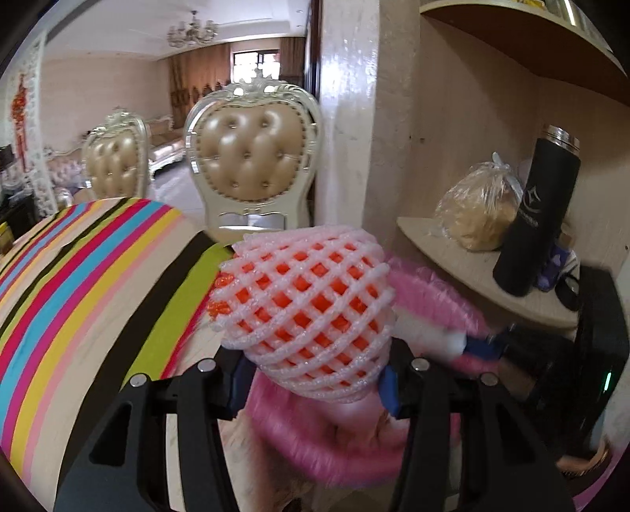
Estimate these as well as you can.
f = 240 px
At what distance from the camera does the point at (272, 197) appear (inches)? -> 35.3in
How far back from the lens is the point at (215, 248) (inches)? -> 13.6in
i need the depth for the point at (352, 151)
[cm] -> 46.1cm
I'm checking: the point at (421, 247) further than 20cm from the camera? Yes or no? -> yes
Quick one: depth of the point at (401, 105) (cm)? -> 28.9cm
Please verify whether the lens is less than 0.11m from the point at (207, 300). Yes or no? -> no
